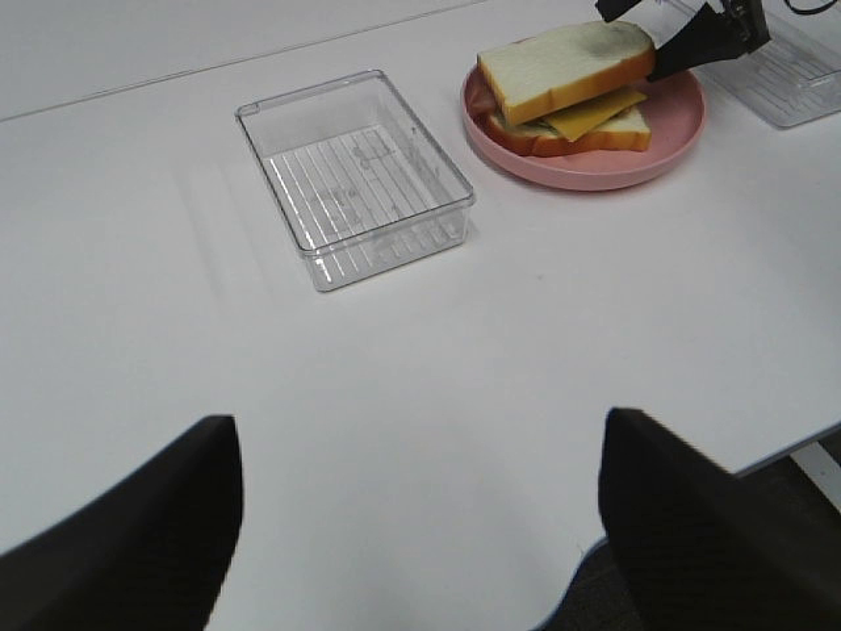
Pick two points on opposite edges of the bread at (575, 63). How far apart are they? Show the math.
Physical span ≈ 14.4 cm
Edges: (493, 90), (651, 40)
Apparent span = √((651 − 493)² + (90 − 40)²) = 166 px
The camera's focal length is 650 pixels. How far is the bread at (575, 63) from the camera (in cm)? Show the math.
Distance from the camera = focal length × physical span ÷ apparent span = 650 × 14.4 ÷ 166 = 56.4 cm
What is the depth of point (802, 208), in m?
0.512
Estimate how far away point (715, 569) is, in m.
0.081
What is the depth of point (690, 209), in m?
0.515
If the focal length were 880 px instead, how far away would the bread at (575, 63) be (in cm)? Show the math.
Distance from the camera = focal length × physical span ÷ apparent span = 880 × 14.4 ÷ 166 = 76.3 cm
